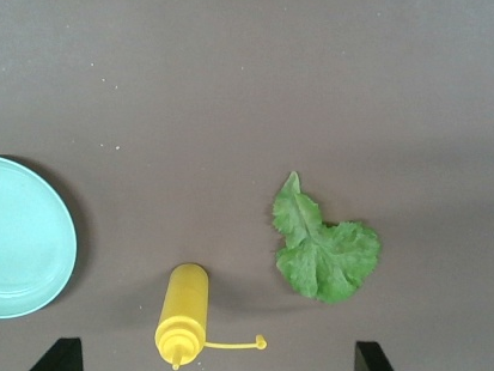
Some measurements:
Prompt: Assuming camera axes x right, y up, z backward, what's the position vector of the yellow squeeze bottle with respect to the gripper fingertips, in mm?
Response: [-57, -80, -266]

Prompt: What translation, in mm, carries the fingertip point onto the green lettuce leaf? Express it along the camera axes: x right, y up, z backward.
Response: [99, -35, -396]

